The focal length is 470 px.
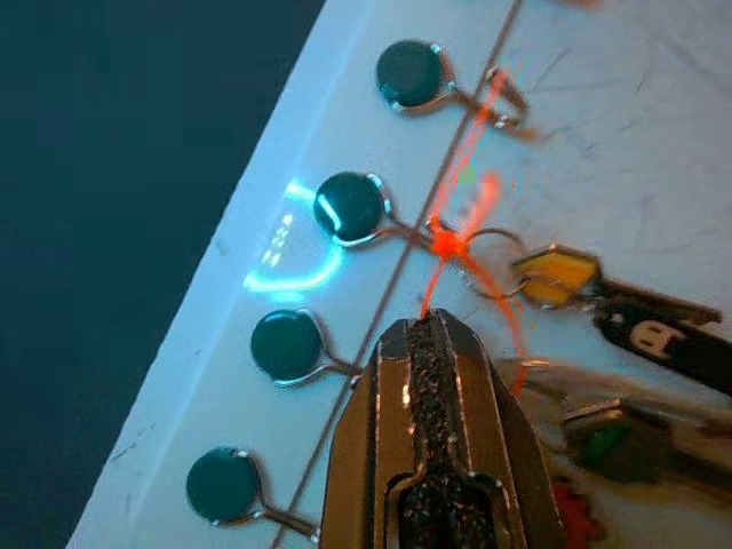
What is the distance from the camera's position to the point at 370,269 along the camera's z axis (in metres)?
0.132

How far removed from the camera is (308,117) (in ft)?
0.469

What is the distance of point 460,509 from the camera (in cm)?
6.4

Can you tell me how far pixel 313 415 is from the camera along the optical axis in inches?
5.06

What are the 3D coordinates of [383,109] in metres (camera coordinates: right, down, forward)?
(0.004, -0.049, 0.138)

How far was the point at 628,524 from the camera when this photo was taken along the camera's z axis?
114mm

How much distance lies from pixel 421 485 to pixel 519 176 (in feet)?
0.305

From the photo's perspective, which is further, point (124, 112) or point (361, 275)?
point (124, 112)

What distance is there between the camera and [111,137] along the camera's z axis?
152mm

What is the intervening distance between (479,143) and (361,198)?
0.037m

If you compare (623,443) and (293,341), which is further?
(293,341)

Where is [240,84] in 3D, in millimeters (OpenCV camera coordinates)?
(-41, -61, 149)

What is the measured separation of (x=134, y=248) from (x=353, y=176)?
7.4 cm

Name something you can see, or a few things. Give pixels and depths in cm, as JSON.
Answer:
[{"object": "yellow-headed key", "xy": [556, 277], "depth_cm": 11.6}]

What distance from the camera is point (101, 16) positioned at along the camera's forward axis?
15.7cm

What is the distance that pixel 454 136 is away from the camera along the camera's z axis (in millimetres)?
134

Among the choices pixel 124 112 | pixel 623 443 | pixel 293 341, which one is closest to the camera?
pixel 623 443

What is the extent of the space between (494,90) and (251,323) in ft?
0.320
